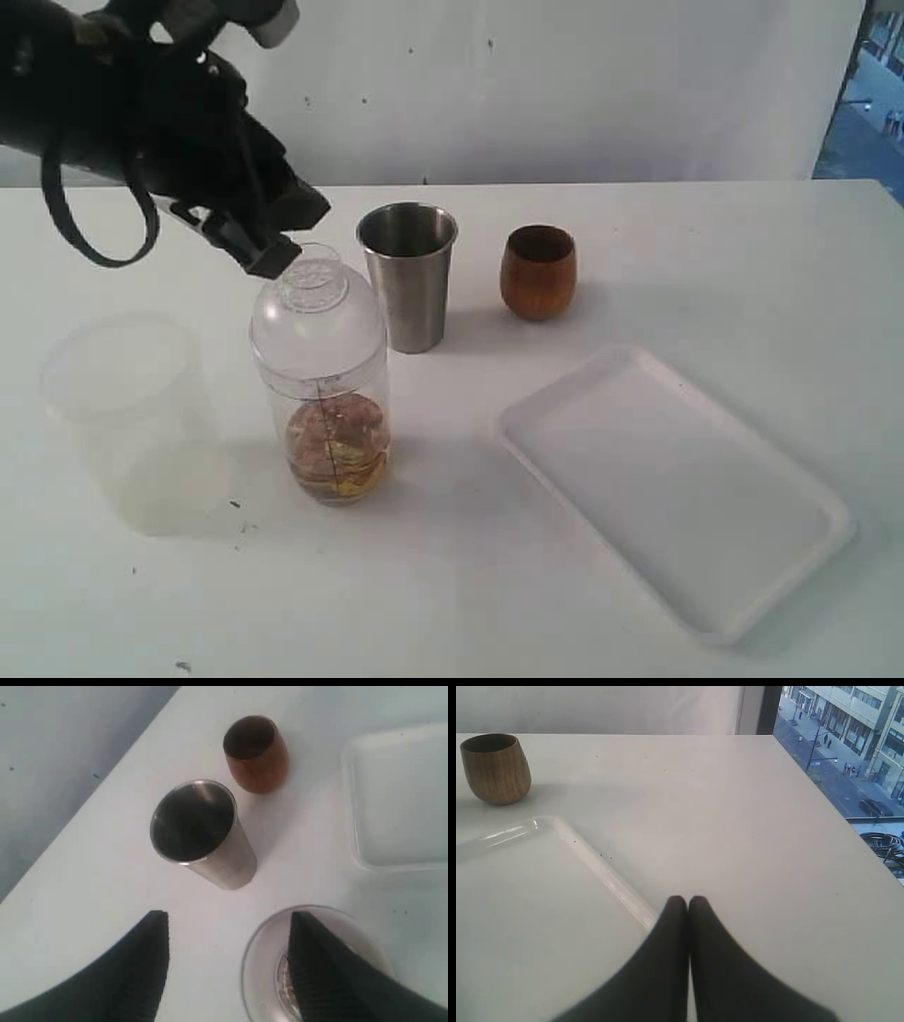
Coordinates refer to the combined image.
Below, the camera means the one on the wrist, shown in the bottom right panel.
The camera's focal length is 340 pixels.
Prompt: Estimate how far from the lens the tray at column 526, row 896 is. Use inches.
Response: 12.8 in.

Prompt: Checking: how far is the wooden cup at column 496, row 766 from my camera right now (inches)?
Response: 16.5 in.

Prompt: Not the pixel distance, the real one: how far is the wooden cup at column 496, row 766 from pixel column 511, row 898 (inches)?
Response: 7.2 in.

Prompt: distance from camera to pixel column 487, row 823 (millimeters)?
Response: 421 mm.

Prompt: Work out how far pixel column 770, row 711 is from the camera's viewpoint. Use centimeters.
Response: 79.1 cm.

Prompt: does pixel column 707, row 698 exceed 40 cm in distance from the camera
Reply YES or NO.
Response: YES.

